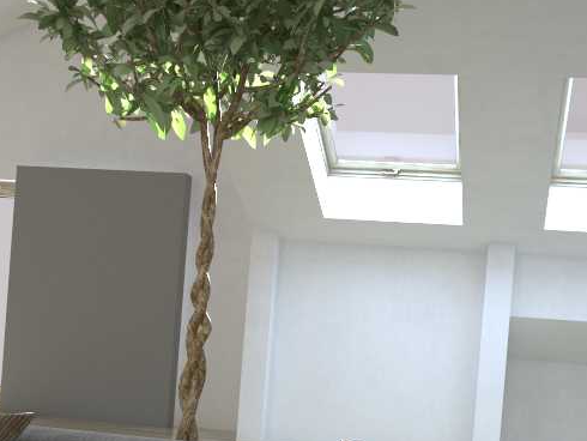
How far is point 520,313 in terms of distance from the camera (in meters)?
8.20

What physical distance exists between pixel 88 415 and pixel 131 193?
2.01 meters

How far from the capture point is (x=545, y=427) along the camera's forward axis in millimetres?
8864

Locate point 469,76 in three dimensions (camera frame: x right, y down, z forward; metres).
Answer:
(1.02, -0.83, 6.37)

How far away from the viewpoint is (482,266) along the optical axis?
8.30m

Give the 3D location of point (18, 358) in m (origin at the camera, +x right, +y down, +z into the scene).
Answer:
(-2.50, 1.25, 9.54)

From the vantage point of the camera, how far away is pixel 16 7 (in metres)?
9.81

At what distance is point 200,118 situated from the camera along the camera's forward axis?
7.90 ft

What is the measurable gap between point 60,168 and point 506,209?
4.14 metres

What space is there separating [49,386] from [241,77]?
764 cm

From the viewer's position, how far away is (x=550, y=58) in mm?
6119

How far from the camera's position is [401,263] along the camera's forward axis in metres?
8.43

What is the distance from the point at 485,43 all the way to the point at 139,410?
4.78m

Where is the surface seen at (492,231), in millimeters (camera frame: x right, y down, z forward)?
(1486, 91, 8004)

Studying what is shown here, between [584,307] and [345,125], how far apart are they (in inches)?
90.8

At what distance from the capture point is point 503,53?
6.14m

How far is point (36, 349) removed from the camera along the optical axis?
9.51 meters

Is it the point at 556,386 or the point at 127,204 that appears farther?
the point at 127,204

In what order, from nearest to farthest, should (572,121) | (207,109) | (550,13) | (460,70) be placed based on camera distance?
1. (207,109)
2. (550,13)
3. (460,70)
4. (572,121)

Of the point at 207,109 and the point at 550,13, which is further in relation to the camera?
the point at 550,13

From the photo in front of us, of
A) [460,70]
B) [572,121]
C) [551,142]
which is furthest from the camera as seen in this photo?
[572,121]

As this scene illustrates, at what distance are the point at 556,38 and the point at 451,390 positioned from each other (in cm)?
322
